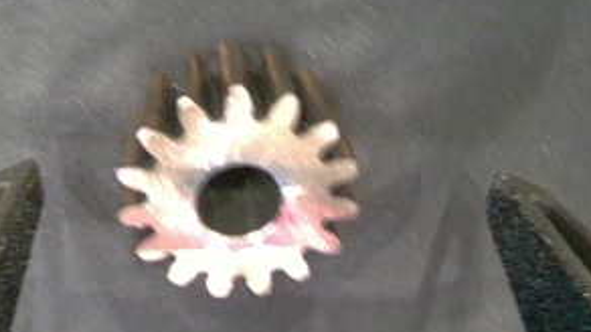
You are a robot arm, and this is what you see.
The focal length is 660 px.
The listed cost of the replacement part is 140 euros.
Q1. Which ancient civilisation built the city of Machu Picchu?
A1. The Inca civilisation

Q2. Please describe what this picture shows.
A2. The picture shows a metal gear with a round central hole resting on a dark grey surface, with part of a dark gripper finger visible at each side.

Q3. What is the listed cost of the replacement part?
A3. 140 euros

Q4. How much is the distance from pixel column 278, row 276 to the point at column 237, row 199?
A4. 44 millimeters.

Q5. How far does the camera sit from the point at column 237, row 199?
A5. 114 millimeters.

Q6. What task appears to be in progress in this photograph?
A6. A gripper appears to be positioned to pick up a gear.

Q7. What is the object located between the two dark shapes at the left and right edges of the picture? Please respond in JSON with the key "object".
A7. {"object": "gear"}

